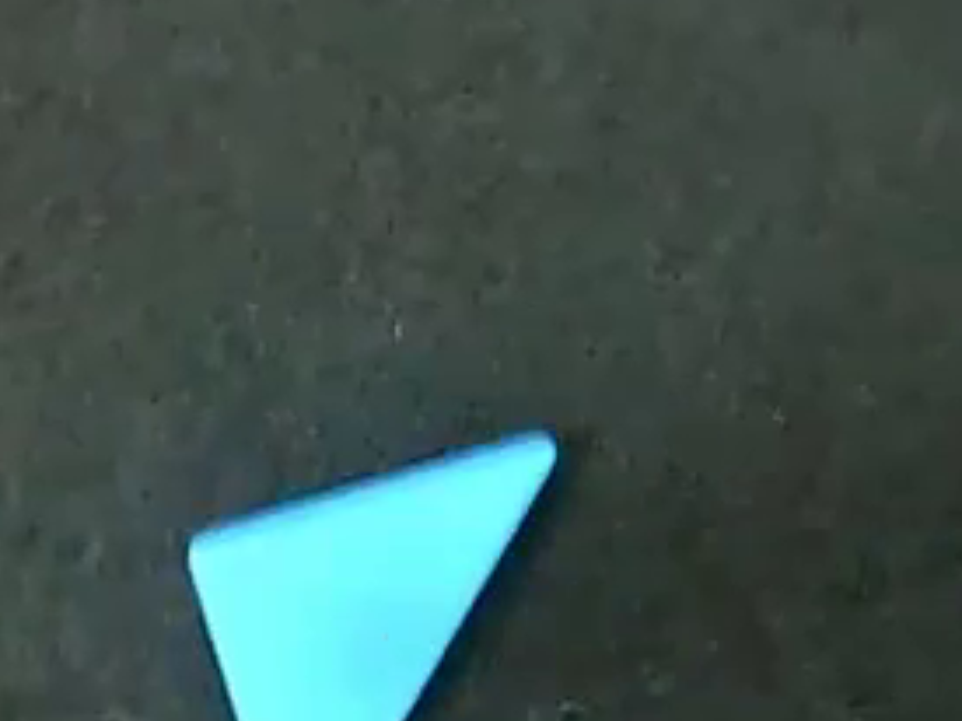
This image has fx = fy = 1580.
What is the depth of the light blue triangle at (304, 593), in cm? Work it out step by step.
True size: about 2.5 cm
Edge pixels: (202, 533), (435, 670)
Size in the image = sqrt((435 - 202)^2 + (670 - 533)^2) = 270 px
Depth = focal length * true size / size in the image = 1580 * 2.5 / 270 = 14.6 cm
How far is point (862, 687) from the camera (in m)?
0.15
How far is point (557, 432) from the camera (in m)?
0.15
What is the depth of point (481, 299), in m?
0.14
